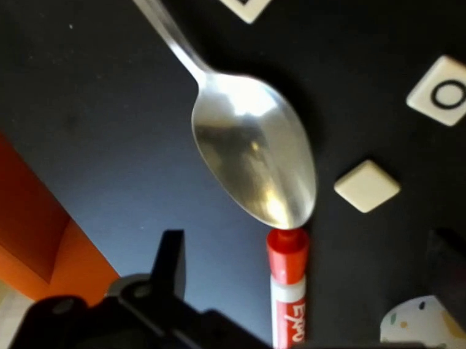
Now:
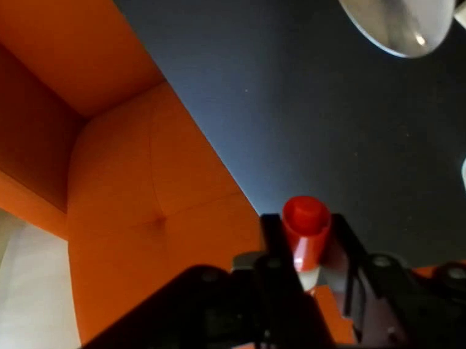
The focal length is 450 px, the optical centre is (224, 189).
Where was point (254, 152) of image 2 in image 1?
hidden
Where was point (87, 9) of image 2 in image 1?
hidden
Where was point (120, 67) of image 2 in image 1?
hidden
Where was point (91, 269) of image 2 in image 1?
hidden
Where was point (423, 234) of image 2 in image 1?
out of view
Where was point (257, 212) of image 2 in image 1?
hidden
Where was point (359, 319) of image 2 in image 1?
on the gripper
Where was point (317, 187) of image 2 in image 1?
hidden
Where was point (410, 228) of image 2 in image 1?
out of view
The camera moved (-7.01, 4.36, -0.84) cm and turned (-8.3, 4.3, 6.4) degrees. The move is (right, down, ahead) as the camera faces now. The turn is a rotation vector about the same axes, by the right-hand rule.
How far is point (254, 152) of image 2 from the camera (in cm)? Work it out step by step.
In image 1: hidden, so can't triangulate
Depth ≈ 26.8 cm
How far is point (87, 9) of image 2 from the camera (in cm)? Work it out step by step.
In image 1: hidden, so can't triangulate
Depth ≈ 66.1 cm
